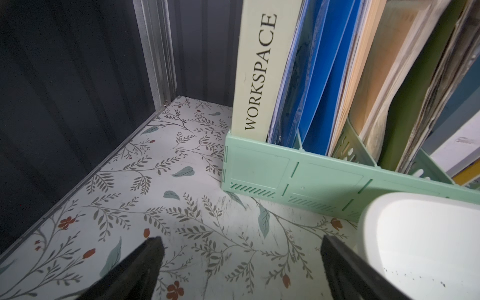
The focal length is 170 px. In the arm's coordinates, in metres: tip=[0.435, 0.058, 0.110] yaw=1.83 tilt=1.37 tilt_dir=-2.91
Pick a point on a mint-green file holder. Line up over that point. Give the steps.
Mint-green file holder: pixel (285, 166)
Going straight down, the gripper lands at: (226, 295)
Error right in the picture ≈ 0.056 m
Error up in the picture ≈ 0.095 m
Picture right, in the arm's axes = (cos(yaw), sin(yaw)) = (cos(1.83), sin(1.83)) = (-0.256, 0.967)
Picture up, in the arm's axes = (-sin(yaw), cos(yaw)) = (-0.967, -0.256)
Move = error right × picture right + error up × picture up = 0.056 × (-0.256, 0.967) + 0.095 × (-0.967, -0.256) = (-0.106, 0.030) m
Target = tip + move = (0.435, 0.058) + (-0.106, 0.030) = (0.329, 0.088) m
Distance to move = √((-0.106)² + 0.030²) = 0.110 m
Lined up before the move (within 0.02 m)? 0.110 ≥ 0.02, so no
